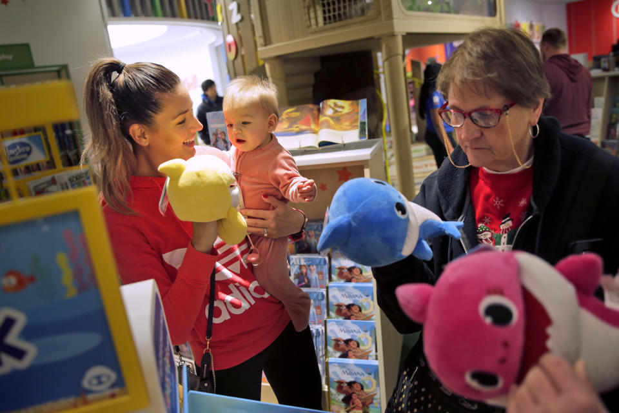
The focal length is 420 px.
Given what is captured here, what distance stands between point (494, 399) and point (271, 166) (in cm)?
93

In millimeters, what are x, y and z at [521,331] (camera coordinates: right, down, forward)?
(216, 127, 429)

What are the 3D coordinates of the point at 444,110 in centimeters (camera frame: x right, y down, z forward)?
(32, -23, 100)

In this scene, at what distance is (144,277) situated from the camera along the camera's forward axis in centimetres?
96

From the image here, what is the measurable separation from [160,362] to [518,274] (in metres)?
0.48

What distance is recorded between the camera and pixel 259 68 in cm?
249

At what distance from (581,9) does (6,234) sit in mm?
11584

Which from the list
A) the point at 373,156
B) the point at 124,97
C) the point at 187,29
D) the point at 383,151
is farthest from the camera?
the point at 187,29

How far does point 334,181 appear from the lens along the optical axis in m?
2.00

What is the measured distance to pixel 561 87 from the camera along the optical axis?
3.64m

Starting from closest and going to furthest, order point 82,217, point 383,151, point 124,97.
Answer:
point 82,217, point 124,97, point 383,151

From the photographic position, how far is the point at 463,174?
1.07m

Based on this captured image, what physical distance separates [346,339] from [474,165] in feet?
3.77

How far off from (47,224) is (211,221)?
1.48 ft

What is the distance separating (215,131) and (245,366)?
1184 millimetres

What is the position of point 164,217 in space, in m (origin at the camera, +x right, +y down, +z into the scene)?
(-0.35, 0.03, 1.01)

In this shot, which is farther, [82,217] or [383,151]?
[383,151]

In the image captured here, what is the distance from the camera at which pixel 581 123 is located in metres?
3.78

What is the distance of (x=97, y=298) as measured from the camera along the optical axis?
0.46 meters

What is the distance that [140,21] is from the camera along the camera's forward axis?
11.4ft

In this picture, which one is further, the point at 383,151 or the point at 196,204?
the point at 383,151

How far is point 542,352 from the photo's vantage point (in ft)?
1.42
